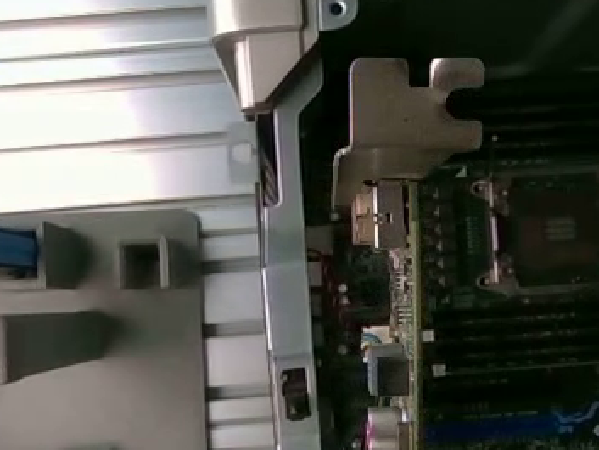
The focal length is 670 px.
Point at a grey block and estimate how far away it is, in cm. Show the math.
Pixel: (11, 348)
Opposite edges: (23, 315), (26, 376)
Apparent size = √((26 − 23)² + (376 − 315)²) = 61 px
Physical size ≈ 2.7 cm
Depth = focal length × physical size / apparent size = 670 × 2.7 / 61 = 29.7 cm
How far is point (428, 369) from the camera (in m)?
0.40
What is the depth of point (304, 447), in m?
0.26
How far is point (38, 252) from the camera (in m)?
0.38
